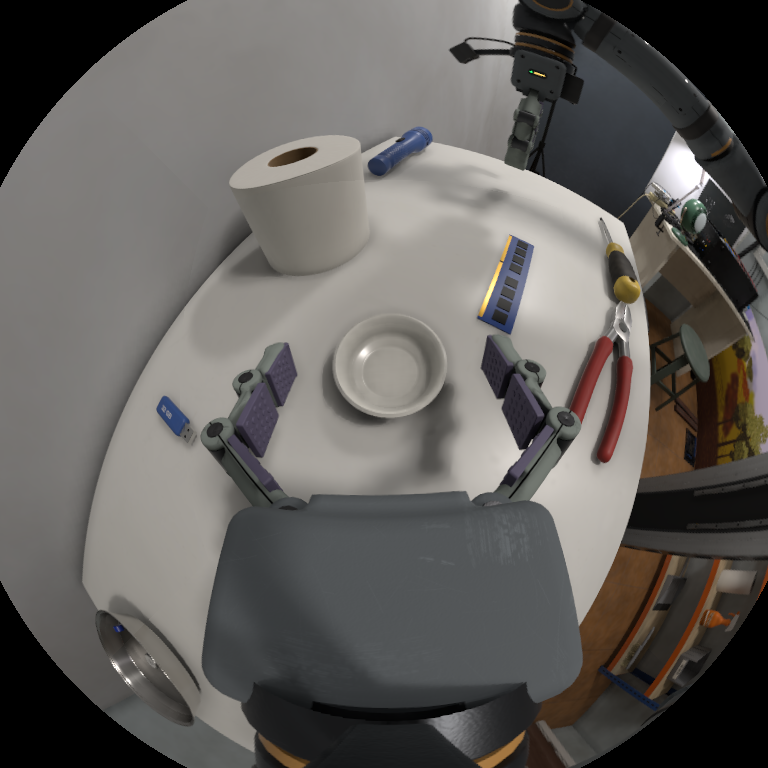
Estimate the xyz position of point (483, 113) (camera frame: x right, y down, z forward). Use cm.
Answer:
(45.9, -124.7, 66.3)

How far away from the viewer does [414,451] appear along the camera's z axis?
0.527 ft

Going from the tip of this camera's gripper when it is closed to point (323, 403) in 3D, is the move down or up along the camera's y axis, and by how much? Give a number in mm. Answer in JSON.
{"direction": "down", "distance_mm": 30}

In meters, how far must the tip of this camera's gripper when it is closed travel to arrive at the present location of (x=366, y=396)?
0.04

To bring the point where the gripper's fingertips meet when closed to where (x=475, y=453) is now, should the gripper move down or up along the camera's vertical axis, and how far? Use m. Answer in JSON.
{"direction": "down", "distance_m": 0.062}

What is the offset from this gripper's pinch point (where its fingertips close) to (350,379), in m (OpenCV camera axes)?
(-0.024, 0.014, 0.028)

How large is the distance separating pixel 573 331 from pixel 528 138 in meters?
0.20

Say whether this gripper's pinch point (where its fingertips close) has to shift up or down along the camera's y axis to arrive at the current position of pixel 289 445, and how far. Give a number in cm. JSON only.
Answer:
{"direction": "down", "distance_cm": 5.8}

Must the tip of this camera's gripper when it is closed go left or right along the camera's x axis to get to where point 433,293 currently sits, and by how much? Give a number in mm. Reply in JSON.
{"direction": "right", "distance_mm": 38}

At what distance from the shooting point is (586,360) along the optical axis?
17.6cm

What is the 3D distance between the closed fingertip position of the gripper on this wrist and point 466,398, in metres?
0.07

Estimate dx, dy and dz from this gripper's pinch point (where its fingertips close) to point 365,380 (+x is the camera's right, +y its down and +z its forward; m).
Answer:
(-0.014, 0.014, 0.032)

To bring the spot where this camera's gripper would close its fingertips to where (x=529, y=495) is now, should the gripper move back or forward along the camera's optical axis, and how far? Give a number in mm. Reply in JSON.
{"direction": "back", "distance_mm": 71}

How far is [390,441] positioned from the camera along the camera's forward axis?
164 millimetres

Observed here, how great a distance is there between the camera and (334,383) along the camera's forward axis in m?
0.18

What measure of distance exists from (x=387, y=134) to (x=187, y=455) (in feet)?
1.96

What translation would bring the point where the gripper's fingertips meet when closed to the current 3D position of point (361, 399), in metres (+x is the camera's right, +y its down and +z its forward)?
(-0.016, 0.026, 0.020)

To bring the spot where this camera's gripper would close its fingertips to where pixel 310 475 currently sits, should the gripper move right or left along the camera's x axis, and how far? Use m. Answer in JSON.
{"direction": "left", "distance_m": 0.050}

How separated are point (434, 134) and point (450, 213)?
55.8 cm

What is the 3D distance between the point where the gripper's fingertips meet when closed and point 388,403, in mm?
38
